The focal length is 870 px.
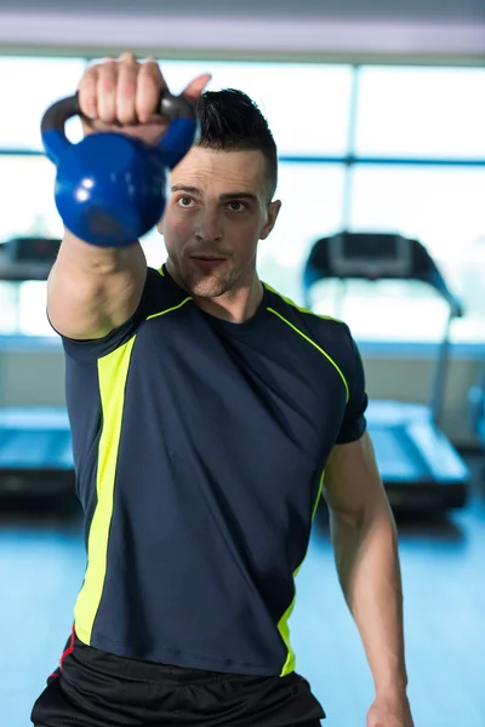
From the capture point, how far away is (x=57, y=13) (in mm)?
4727

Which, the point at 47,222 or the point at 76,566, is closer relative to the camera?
the point at 76,566

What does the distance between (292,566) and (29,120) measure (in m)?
4.86

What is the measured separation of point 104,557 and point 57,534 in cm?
251

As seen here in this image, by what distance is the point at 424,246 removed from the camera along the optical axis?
4.54 meters

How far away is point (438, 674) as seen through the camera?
267 centimetres

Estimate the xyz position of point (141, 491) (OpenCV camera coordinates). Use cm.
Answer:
(-14, 17, 116)

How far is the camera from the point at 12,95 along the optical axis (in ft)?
18.4

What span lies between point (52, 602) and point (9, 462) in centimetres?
98

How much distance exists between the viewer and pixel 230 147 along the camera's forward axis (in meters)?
1.24

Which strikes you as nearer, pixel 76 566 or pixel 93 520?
pixel 93 520

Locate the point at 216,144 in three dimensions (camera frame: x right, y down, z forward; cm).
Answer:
(-4, -31, 123)

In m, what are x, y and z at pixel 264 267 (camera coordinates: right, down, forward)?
(0.22, -0.93, 8.39)

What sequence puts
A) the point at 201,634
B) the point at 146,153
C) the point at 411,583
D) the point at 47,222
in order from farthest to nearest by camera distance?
the point at 47,222, the point at 411,583, the point at 201,634, the point at 146,153

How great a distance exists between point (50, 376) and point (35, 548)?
1.87 metres

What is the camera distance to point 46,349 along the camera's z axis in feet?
16.9

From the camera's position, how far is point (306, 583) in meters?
3.22

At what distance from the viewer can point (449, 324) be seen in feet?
14.5

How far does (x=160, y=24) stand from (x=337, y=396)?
403 centimetres

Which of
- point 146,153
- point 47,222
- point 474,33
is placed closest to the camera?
point 146,153

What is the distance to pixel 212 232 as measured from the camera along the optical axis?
1.18 m

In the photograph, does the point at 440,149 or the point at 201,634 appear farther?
the point at 440,149

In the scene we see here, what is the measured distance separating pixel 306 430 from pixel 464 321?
205 inches
